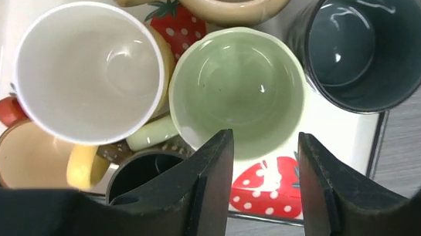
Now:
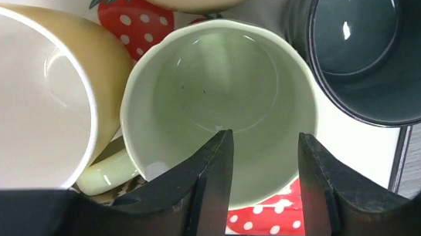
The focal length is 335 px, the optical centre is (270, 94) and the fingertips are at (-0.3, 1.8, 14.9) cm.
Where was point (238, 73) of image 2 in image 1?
[251, 76]
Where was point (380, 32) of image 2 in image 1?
[361, 54]
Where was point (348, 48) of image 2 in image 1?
[338, 66]
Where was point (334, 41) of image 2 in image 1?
[327, 60]
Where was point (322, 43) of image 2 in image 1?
[317, 61]
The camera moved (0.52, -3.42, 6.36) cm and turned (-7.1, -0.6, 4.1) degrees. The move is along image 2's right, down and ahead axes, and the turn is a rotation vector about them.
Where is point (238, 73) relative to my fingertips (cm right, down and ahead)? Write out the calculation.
Match in image 1: (251, 76)
Lens distortion: small
Without the rotation = (251, 76) rotated by (7.1, 0.6, -4.1) degrees = (252, 35)
Disparity in y = 35 - 73 = -38 px
Pixels from centre = 35 - 94 = -59 px
Depth = (focal length · move down - pixels from centre · move ahead) / disparity = (335 · (-3.42) - (-59) · 6.36) / (-38) = (-1145.7 - (-375.24)) / (-38) = -770.46 / (-38) = 20.3 cm
Right of the camera = (x - centre x) · depth / focal length = (238 - 270) · 20.3 / 335 = -1.9 cm
Down from the camera = (y - centre y) · depth / focal length = (73 - 94) · 20.3 / 335 = -1.3 cm
From the fingertips = (right, down, depth) - fingertips = (-1.9, -1.3, 20.3) - (-0.3, 1.8, 14.9) = (-1.6, -3.1, 5.4) cm
Between the fingers? no
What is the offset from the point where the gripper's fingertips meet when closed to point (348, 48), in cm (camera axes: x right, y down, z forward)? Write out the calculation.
Match in image 1: (338, 66)
Lens distortion: small
Without the rotation = (338, 66) rotated by (7.1, 0.6, -4.1) degrees = (339, 18)
Disparity in y = 18 - 48 = -30 px
Pixels from centre = 18 - 94 = -76 px
Depth = (focal length · move down - pixels from centre · move ahead) / disparity = (335 · (-3.42) - (-76) · 6.36) / (-30) = (-1145.7 - (-483.36)) / (-30) = -662.34 / (-30) = 22.1 cm
Right of the camera = (x - centre x) · depth / focal length = (348 - 270) · 22.1 / 335 = 5.1 cm
Down from the camera = (y - centre y) · depth / focal length = (48 - 94) · 22.1 / 335 = -3.0 cm
From the fingertips = (right, down, depth) - fingertips = (5.1, -3.0, 22.1) - (-0.3, 1.8, 14.9) = (5.4, -4.8, 7.2) cm
Between the fingers? no
